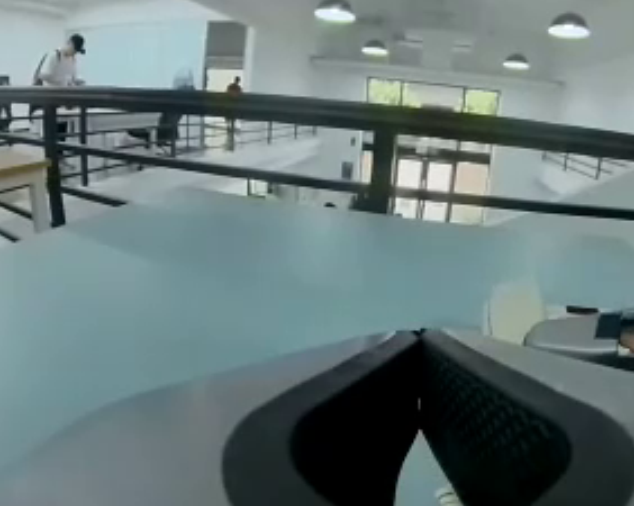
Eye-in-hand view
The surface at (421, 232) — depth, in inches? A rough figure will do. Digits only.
30
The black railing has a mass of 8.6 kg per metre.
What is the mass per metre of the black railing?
8.6 kg per metre
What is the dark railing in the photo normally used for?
Stopping people from falling
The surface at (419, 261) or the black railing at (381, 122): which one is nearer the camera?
surface at (419, 261)
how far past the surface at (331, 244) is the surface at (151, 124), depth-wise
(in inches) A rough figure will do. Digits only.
134
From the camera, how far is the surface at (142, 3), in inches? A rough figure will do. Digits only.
206
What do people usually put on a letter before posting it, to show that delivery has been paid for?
A postage stamp
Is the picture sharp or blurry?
It is somewhat blurry and low in detail, especially in the distance.
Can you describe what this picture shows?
A gripper points out over a pale blue-green surface towards a black railing, with a large bright indoor space, hanging lamps and a person in a dark cap beyond it.
